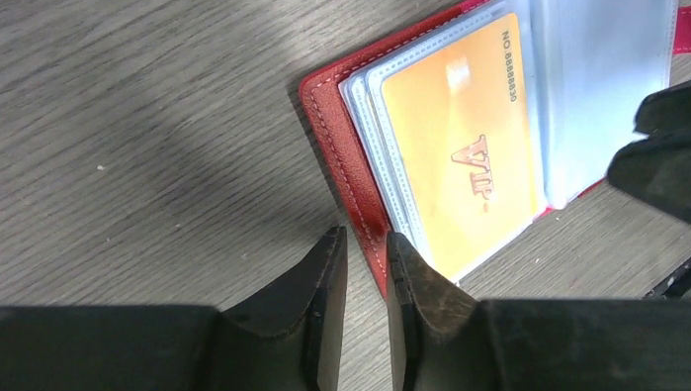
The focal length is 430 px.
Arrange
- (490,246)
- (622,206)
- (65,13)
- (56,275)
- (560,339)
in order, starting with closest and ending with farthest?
(560,339) → (65,13) → (56,275) → (490,246) → (622,206)

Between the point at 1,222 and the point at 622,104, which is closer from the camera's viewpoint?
the point at 1,222

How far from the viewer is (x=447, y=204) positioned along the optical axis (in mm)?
151

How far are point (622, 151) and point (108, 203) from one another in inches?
5.66

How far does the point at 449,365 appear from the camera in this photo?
0.152 ft

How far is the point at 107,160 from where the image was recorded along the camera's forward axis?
0.11 metres

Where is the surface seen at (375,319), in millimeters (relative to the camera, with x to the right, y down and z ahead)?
(13, 52, 180)

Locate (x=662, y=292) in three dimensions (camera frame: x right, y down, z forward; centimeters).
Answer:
(22.8, 7.0, 29.2)

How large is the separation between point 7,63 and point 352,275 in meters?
0.12

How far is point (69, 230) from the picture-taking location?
117mm

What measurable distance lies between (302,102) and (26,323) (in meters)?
0.10

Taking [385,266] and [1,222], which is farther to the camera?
[385,266]

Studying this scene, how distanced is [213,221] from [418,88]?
2.92 inches

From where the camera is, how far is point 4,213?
0.11m

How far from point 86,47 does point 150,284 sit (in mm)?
69

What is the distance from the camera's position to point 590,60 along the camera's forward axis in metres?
0.15

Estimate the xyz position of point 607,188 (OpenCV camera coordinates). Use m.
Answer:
(0.135, -0.004, 0.210)

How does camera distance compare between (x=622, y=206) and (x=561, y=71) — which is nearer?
(x=561, y=71)

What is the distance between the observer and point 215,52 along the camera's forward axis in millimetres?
112

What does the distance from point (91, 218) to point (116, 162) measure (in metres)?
0.02

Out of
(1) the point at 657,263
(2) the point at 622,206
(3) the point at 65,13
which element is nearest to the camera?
(3) the point at 65,13

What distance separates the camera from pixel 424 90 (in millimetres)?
129

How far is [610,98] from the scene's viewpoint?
0.16 m
